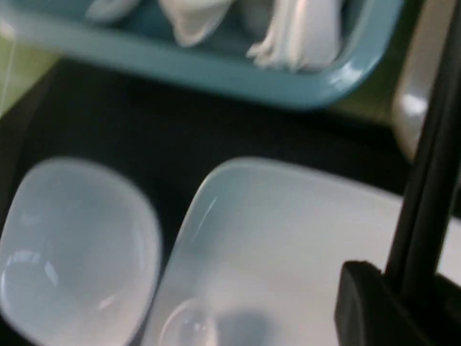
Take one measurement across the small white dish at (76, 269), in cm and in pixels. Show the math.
True size ≈ 12.1 cm
Opposite edges: (1, 237), (157, 278)
Apparent size = √((157 - 1)² + (278 - 237)²) = 161 px
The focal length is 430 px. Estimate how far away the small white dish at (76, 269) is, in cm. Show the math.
Distance = focal length · true size / apparent size = 430 · 12.1 / 161 = 32.3 cm
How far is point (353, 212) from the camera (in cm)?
27.9
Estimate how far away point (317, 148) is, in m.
0.29
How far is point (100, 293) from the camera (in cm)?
32.6
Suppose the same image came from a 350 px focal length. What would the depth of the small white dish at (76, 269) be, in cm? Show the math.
Distance = focal length · true size / apparent size = 350 · 12.1 / 161 = 26.3 cm
